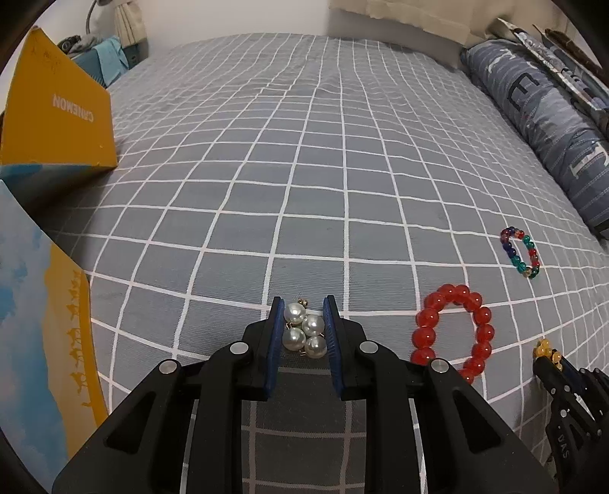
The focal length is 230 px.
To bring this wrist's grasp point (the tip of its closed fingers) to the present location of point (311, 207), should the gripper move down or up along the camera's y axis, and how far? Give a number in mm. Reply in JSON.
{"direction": "up", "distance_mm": 68}

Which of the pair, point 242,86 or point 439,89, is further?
point 439,89

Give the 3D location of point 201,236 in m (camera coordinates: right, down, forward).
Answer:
(-0.075, -0.009, 0.161)

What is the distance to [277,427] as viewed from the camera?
9.5 centimetres

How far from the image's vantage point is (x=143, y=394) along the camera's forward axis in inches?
1.83

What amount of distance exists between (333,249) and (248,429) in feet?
0.41

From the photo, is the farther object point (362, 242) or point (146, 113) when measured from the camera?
point (146, 113)

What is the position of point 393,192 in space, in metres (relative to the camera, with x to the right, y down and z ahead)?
(0.084, -0.053, 0.201)

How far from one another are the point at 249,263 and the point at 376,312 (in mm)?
87

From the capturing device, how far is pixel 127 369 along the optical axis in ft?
0.34

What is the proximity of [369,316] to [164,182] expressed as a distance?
21.6cm

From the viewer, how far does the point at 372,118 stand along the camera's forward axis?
1.007ft

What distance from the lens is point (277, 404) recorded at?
0.336 ft

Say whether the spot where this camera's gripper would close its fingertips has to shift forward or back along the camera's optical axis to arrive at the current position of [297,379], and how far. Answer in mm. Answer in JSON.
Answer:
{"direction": "back", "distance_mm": 20}

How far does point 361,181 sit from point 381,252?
0.264ft

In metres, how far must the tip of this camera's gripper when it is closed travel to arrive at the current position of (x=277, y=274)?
0.03

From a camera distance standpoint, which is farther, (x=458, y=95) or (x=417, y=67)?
(x=417, y=67)

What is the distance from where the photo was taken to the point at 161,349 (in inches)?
4.44

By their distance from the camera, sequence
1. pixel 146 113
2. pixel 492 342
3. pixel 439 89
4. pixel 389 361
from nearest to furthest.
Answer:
pixel 389 361 < pixel 492 342 < pixel 146 113 < pixel 439 89

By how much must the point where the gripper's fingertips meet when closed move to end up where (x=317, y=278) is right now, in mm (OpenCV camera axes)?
(9, -16, 16)

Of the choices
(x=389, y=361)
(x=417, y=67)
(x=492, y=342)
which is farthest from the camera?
(x=417, y=67)

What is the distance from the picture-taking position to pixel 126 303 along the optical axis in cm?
12.5

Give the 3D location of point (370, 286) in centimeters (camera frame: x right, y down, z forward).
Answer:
(4.3, 2.4, 14.4)

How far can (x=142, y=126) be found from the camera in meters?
0.29

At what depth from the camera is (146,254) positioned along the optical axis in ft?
0.48

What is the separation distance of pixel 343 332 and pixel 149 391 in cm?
7.2

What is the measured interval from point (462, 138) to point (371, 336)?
1.332 feet
